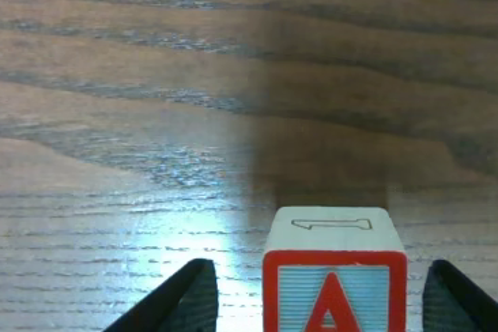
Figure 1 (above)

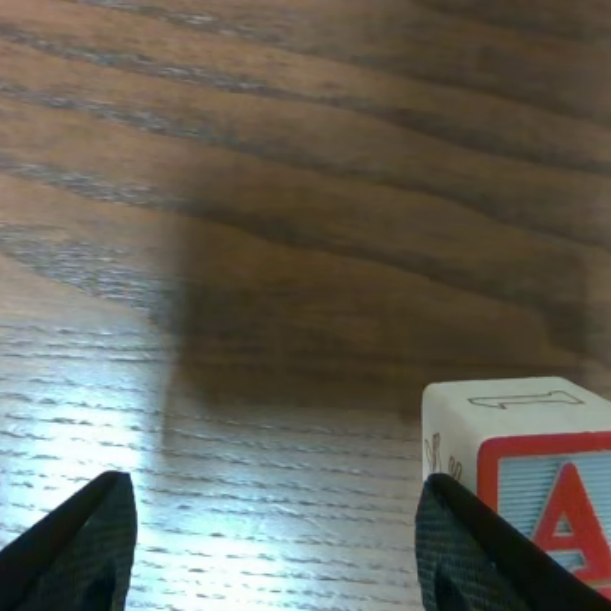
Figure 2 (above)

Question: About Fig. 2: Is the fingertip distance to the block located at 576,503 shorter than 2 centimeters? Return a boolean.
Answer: false

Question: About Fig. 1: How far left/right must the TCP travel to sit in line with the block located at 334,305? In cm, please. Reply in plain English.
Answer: To line the gripper up with the block located at 334,305, it needs to move 0.5 centimeters right.

